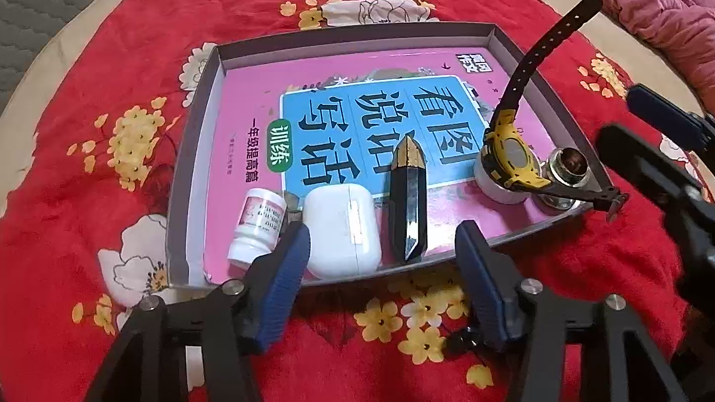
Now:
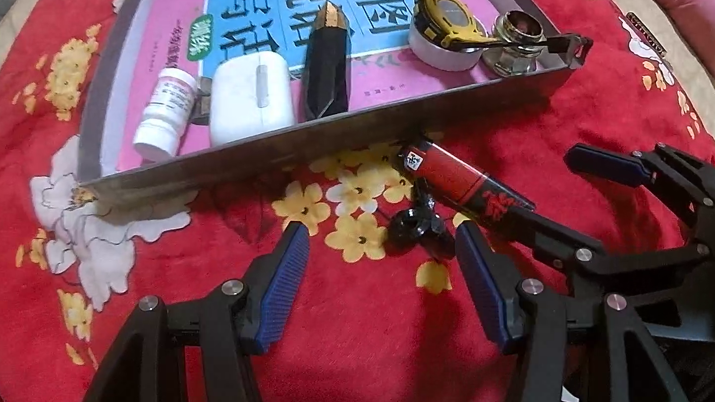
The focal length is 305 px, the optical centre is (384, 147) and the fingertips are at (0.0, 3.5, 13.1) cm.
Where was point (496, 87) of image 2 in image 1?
[546, 229]
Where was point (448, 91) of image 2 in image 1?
[510, 237]
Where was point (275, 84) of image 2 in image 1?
[366, 222]
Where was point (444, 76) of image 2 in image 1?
[503, 210]
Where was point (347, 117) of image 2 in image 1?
[428, 264]
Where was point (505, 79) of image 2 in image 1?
[555, 221]
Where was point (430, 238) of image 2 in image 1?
[481, 348]
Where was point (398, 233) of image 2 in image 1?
[457, 344]
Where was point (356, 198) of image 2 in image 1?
[425, 314]
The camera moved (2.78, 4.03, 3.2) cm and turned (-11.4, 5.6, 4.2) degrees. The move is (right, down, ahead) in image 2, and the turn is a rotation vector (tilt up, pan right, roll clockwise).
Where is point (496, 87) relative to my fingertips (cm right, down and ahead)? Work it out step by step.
In image 1: (546, 229)
Lens distortion: too large to triangulate
Depth by eye: about 14.9 cm
Right of the camera: about 5.8 cm
Down from the camera: about -3.2 cm
Offset = (right, down, depth) - fingertips = (5.8, -3.2, 14.9) - (0.0, 3.5, 13.1) = (5.8, -6.7, 1.8) cm
Would closing now pinch that exact spot? no
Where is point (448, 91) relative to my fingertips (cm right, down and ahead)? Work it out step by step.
In image 1: (510, 237)
Lens distortion: too large to triangulate
Depth by eye: about 13.7 cm
Right of the camera: about 3.0 cm
Down from the camera: about -2.6 cm
Offset = (right, down, depth) - fingertips = (3.0, -2.6, 13.7) - (0.0, 3.5, 13.1) = (3.0, -6.1, 0.6) cm
Would closing now pinch that exact spot? no
